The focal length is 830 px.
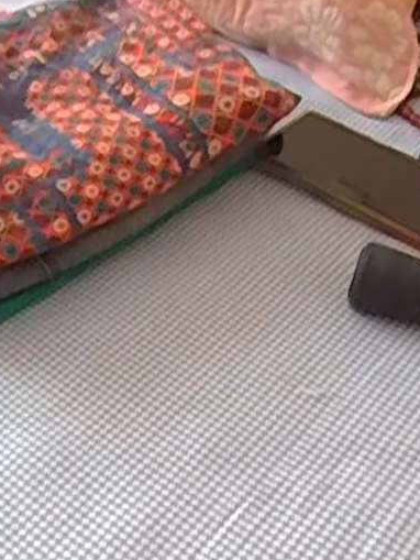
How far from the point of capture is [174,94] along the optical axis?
586mm

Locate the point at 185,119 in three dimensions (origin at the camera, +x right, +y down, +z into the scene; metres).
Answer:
(-0.017, -0.110, 0.574)

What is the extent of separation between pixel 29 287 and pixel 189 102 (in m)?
0.171

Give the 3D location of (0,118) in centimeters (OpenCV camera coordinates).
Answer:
(-14.5, -11.1, 57.7)

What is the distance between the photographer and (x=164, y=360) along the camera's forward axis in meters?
0.513

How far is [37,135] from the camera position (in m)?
0.564

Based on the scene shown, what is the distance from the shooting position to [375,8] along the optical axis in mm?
719

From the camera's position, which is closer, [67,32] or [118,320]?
[118,320]

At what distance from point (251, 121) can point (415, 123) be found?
6.89 inches

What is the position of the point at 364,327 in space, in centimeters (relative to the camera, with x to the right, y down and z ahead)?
(10.1, 3.1, 53.8)

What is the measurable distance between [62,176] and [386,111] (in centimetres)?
30.9

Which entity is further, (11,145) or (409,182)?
(409,182)

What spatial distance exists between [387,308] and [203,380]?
0.129 metres

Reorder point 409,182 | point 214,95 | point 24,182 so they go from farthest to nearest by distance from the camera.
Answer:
point 409,182, point 214,95, point 24,182

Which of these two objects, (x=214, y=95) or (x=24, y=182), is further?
(x=214, y=95)

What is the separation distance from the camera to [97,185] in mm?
539

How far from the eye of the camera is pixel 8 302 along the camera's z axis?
536mm

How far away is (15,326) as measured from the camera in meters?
0.533

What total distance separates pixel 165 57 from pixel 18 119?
0.121 m

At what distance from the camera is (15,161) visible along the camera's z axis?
54.0 centimetres

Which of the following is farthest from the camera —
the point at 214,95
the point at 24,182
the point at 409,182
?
the point at 409,182

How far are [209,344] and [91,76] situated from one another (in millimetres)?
222

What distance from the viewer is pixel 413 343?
527 millimetres
